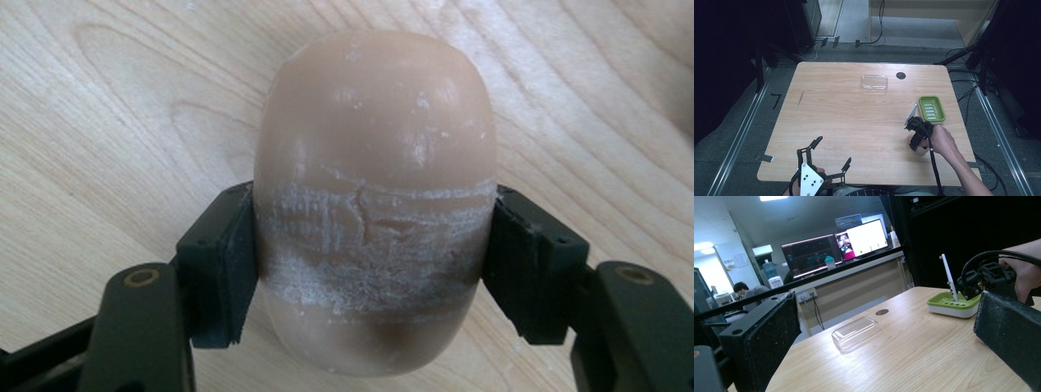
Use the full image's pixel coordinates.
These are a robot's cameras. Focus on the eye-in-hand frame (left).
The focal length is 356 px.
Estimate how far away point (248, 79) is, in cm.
9.9
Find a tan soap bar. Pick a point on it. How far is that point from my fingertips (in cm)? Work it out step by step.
Where the fingertips would meet: pixel (374, 222), depth: about 11.2 cm
Tan soap bar: pixel (375, 196), depth: about 6.5 cm
Ahead = object depth - fingertip depth = 6.5 - 11.2 = -4.7 cm
Right of the fingertips: about -0.4 cm
Down from the fingertips: about -0.8 cm
Straight-line distance = sqrt(ahead^2 + right^2 + down^2) = sqrt((-4.7)^2 + (-0.4)^2 + (-0.8)^2) = 4.8 cm
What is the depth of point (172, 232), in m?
0.12
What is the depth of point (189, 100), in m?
0.10
